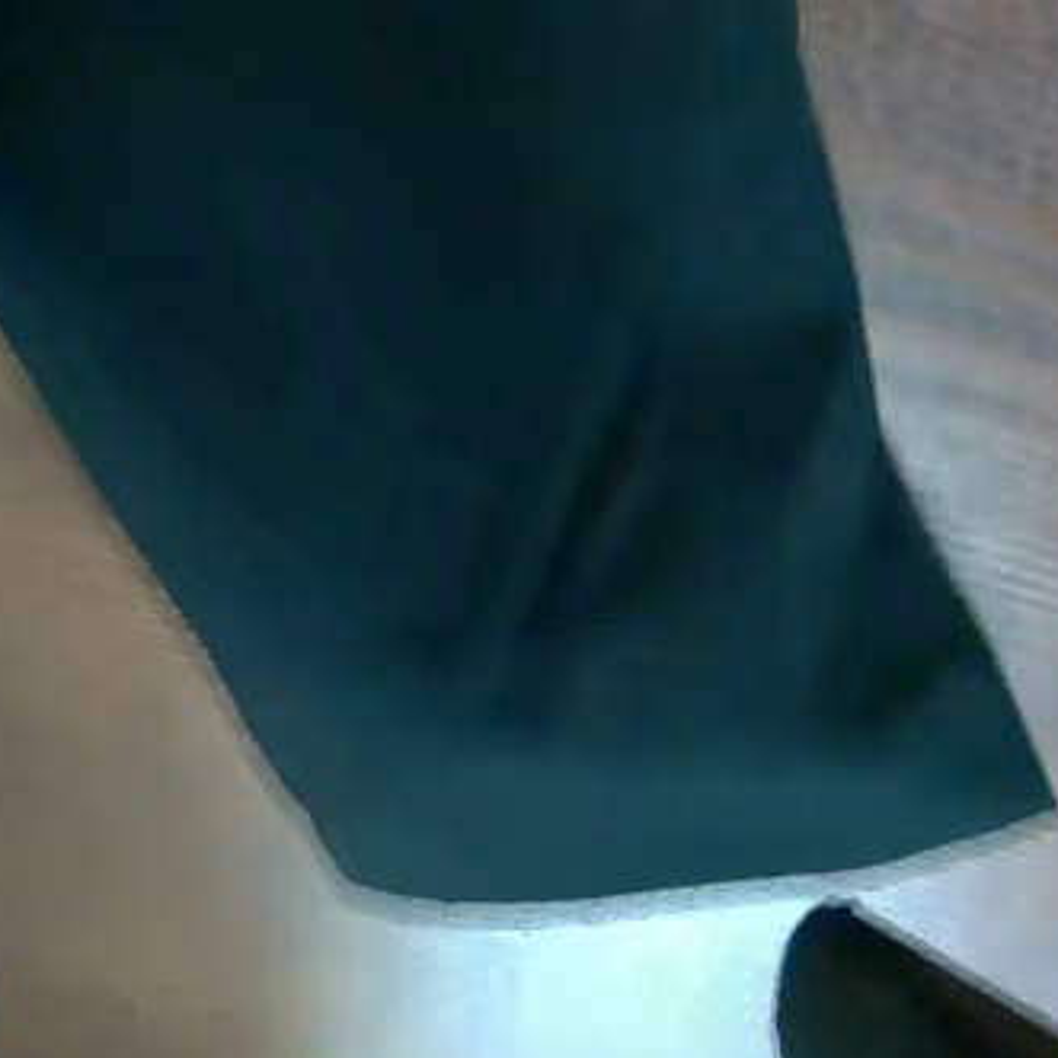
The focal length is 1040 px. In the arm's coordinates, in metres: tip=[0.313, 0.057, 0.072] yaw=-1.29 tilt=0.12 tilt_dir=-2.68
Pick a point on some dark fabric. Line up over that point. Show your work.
Dark fabric: pixel (404, 250)
Spot straight below the gripper: (369, 530)
Gap right in the image ≈ 0.005 m
Gap up in the image ≈ 0.044 m
Image right, in the arm's axes = (cos(yaw), sin(yaw)) = (cos(-1.29), sin(-1.29)) = (0.277, -0.961)
Image up, in the arm's axes = (-sin(yaw), cos(yaw)) = (0.961, 0.277)
Move = gap right × image right + gap up × image up = 0.005 × (0.277, -0.961) + 0.044 × (0.961, 0.277) = (0.044, 0.007) m
New position = tip + move = (0.313, 0.057) + (0.044, 0.007) = (0.357, 0.064) m
Distance to move = √(0.044² + 0.007²) = 0.045 m
Lined up already (within 0.02 m)? 0.045 ≥ 0.02, so no
